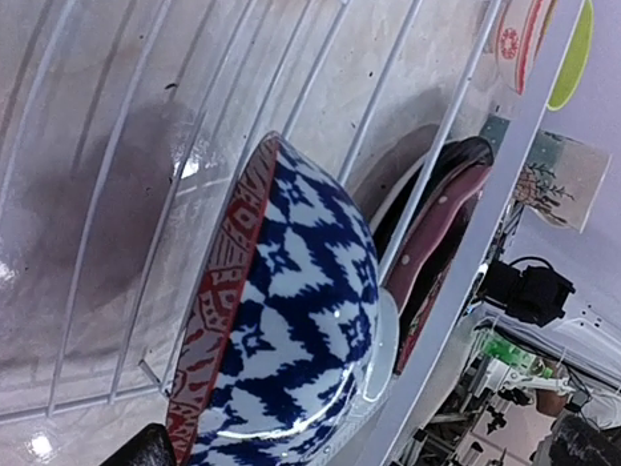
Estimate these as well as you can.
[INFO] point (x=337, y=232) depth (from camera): 11.8 cm
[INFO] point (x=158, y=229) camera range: 19.5 cm
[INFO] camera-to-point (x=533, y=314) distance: 64.6 cm
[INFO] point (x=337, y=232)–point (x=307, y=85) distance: 12.5 cm
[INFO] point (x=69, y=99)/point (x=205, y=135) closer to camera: point (x=69, y=99)
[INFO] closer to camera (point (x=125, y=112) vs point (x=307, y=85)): point (x=125, y=112)
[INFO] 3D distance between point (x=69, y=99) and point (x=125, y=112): 2.4 cm
